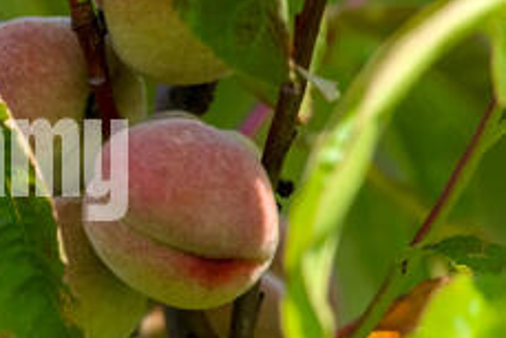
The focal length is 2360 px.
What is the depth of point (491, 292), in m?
0.570
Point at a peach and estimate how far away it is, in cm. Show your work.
Location: (186, 213)
Opposite edges: (144, 122), (226, 301)
Apparent size = sqrt((226 - 144)^2 + (301 - 122)^2) = 197 px
True size: about 5.7 cm
Depth = focal length * true size / apparent size = 2360 * 5.7 / 197 = 68.3 cm
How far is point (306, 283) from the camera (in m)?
0.522
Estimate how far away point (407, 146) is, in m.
0.950
